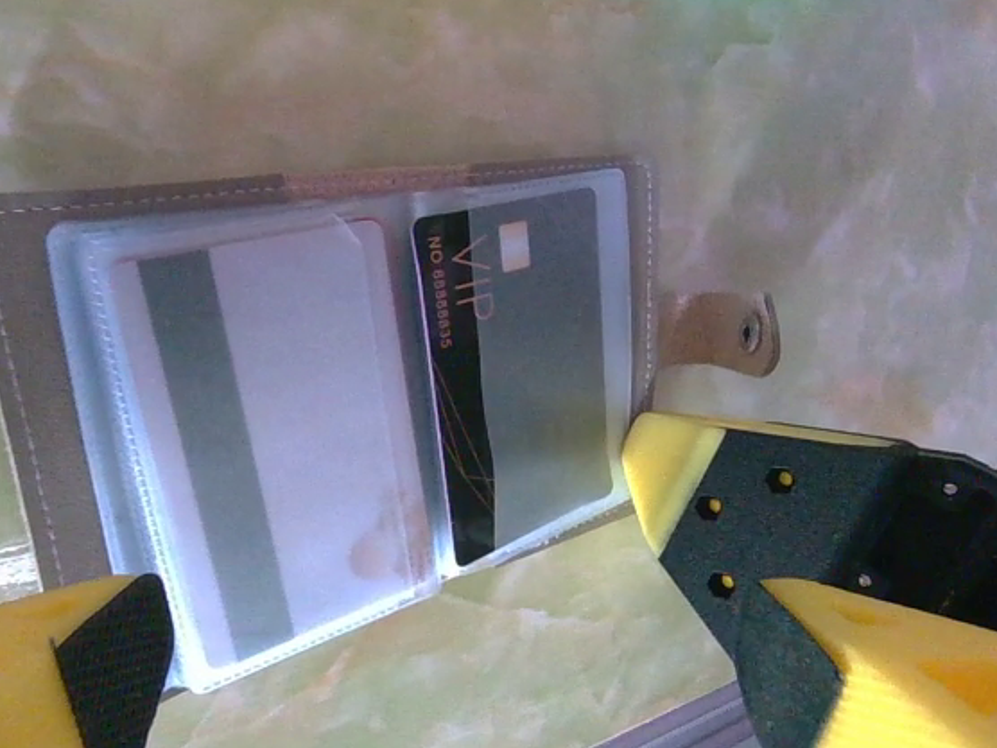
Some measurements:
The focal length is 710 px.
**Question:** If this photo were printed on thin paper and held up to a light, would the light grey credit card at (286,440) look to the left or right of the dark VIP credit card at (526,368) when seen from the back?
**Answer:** right

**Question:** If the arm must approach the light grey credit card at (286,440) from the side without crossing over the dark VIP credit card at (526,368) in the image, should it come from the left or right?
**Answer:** left

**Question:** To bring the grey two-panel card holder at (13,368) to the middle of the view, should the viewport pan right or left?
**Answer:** left

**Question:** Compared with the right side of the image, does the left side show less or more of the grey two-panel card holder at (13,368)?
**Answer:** more

